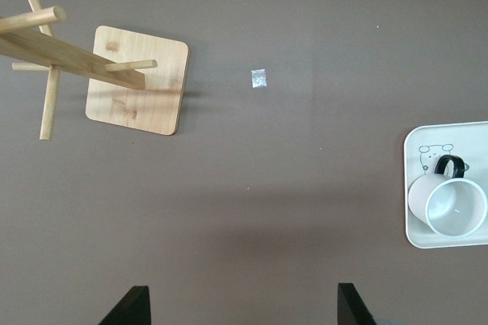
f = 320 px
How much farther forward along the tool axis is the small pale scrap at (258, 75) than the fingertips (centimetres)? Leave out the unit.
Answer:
39.2
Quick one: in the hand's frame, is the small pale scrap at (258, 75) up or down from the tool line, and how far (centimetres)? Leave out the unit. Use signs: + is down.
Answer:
-19.1
